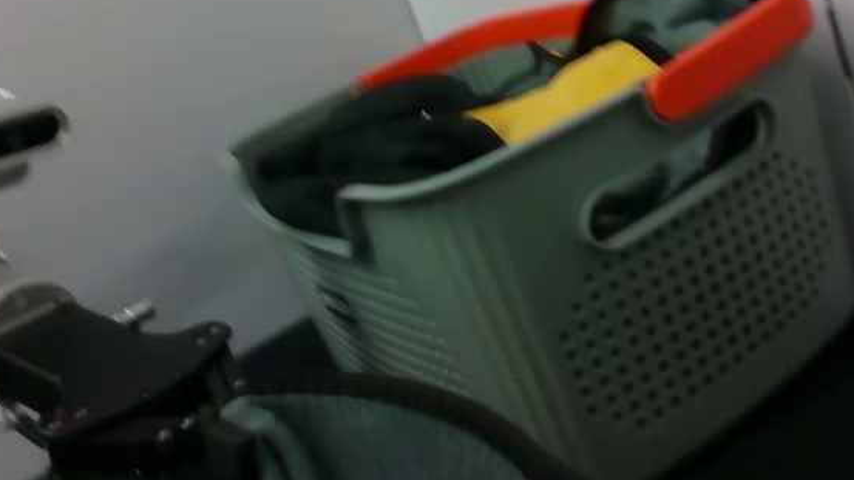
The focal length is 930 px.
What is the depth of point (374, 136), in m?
0.526
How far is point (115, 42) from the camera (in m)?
0.764
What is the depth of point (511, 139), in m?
0.603
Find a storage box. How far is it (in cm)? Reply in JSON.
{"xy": [578, 260], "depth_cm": 44.0}
